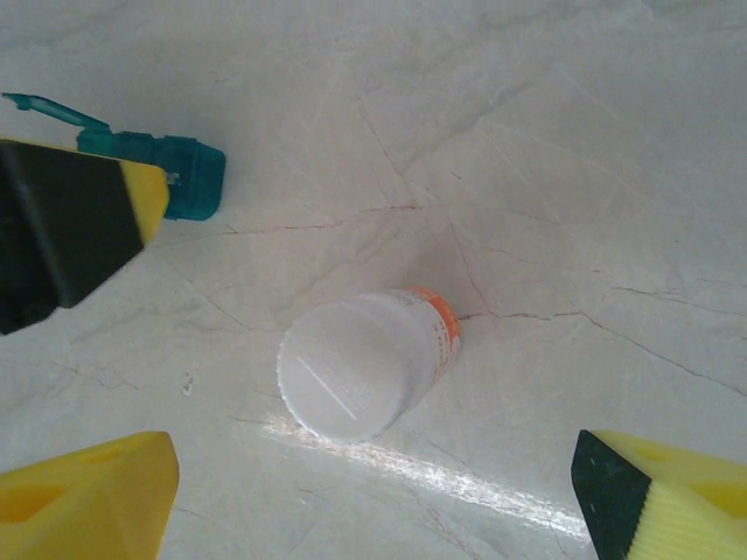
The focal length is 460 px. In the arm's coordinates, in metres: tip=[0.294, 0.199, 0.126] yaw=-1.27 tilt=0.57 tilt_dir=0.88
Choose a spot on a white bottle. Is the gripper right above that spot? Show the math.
White bottle: pixel (365, 362)
Where the gripper would land: (428, 399)
Error right in the picture ≈ -0.013 m
Error up in the picture ≈ 0.012 m
Picture right, in the arm's axes = (cos(yaw), sin(yaw)) = (cos(-1.27), sin(-1.27)) = (0.296, -0.955)
Picture up, in the arm's axes = (-sin(yaw), cos(yaw)) = (0.955, 0.296)
Move = error right × picture right + error up × picture up = -0.013 × (0.296, -0.955) + 0.012 × (0.955, 0.296) = (0.008, 0.016) m
New position = tip + move = (0.294, 0.199) + (0.008, 0.016) = (0.302, 0.215) m
Length of the move = √(0.008² + 0.016²) = 0.018 m
Lined up (within 0.02 m)? 0.018 < 0.02, so yes
